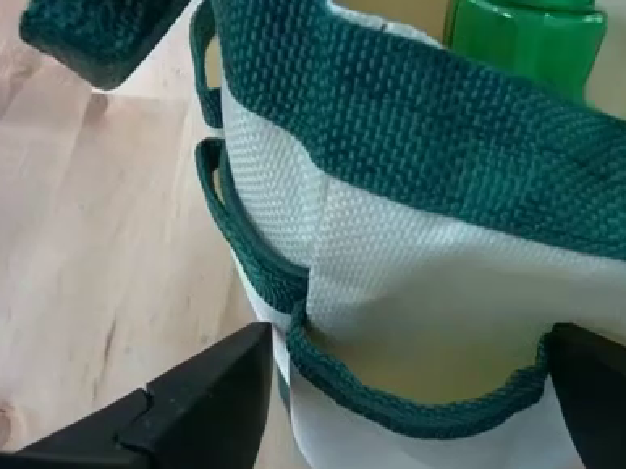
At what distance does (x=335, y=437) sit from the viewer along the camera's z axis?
0.411 ft

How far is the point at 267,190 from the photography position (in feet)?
0.271

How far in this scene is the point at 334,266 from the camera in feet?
0.277

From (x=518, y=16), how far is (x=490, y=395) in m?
0.065

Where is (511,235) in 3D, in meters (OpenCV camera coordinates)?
(0.029, 0.000, 0.073)

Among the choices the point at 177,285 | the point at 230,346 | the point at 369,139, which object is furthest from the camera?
the point at 177,285

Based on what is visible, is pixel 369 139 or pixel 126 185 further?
pixel 126 185

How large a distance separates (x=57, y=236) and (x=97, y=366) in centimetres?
5.8

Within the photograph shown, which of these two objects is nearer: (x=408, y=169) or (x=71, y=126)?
(x=408, y=169)

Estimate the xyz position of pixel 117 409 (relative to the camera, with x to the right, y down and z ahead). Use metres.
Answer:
(-0.025, 0.023, 0.070)

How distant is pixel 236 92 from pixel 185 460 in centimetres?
5.0

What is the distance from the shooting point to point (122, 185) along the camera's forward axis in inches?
9.11

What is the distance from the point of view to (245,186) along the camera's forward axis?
0.085m

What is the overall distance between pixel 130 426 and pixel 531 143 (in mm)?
63

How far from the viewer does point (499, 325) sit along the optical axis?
9.2 cm

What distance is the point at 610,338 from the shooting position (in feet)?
0.308

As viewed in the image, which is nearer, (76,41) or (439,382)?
(76,41)

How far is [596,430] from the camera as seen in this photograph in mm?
83

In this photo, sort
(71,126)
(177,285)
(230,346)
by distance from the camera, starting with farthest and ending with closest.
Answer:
(71,126)
(177,285)
(230,346)

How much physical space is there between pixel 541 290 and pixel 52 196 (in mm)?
202

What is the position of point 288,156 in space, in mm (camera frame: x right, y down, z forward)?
(-3, -11, 77)

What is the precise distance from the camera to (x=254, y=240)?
91mm
